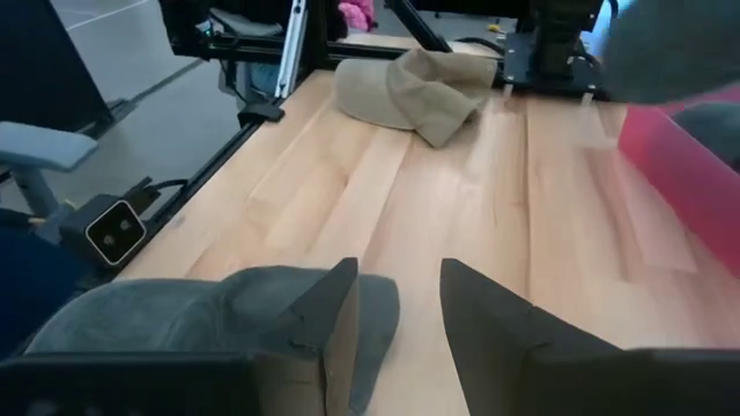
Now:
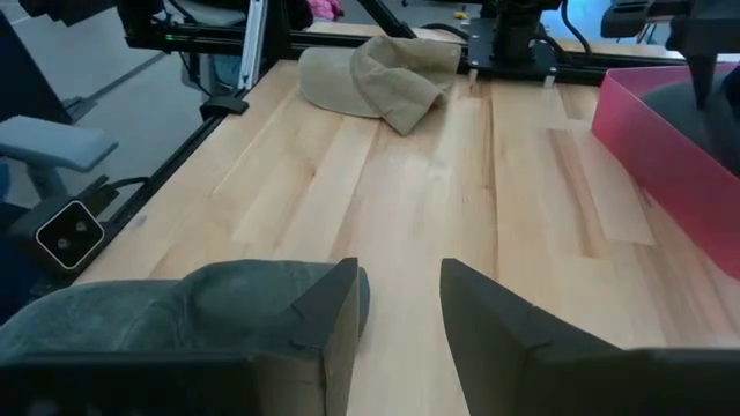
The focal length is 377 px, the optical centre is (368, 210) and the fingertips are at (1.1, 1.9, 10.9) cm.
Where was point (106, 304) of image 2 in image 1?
[148, 301]
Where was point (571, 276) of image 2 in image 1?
[607, 300]
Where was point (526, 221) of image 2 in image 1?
[561, 240]
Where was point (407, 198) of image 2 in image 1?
[438, 210]
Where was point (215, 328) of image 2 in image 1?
[248, 330]
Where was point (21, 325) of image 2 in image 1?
[70, 316]
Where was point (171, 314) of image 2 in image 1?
[209, 315]
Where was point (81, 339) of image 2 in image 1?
[125, 334]
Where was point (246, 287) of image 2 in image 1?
[281, 292]
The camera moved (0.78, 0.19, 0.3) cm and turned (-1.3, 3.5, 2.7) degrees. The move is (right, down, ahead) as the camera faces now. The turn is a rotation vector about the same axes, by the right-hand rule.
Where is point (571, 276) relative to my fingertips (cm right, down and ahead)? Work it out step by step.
In image 1: (607, 300)
Lens distortion: small
Without the rotation = (607, 300) rotated by (1.3, -3.5, -2.7) degrees = (578, 278)
Shift in x = 578 - 571 = 7 px, too small to triangulate
Estimated depth: about 29.6 cm
Right of the camera: about 16.2 cm
Down from the camera: about 5.3 cm
From the fingertips = (right, down, depth) - fingertips = (16.2, 5.3, 29.6) - (1.1, 1.9, 10.9) = (15.1, 3.4, 18.7) cm
Between the fingers? no
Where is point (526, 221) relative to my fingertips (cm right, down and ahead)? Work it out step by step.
In image 1: (561, 240)
Lens distortion: small
Without the rotation = (561, 240) rotated by (1.3, -3.5, -2.7) degrees = (534, 222)
Shift in x = 534 - 526 = 8 px, too small to triangulate
Estimated depth: about 34.1 cm
Right of the camera = (x - centre x) * depth / focal length = (526 - 368) * 34.1 / 377 = 14.3 cm
Down from the camera = (y - centre y) * depth / focal length = (221 - 210) * 34.1 / 377 = 1.0 cm
From the fingertips = (right, down, depth) - fingertips = (14.3, 1.0, 34.1) - (1.1, 1.9, 10.9) = (13.2, -0.9, 23.2) cm
Between the fingers? no
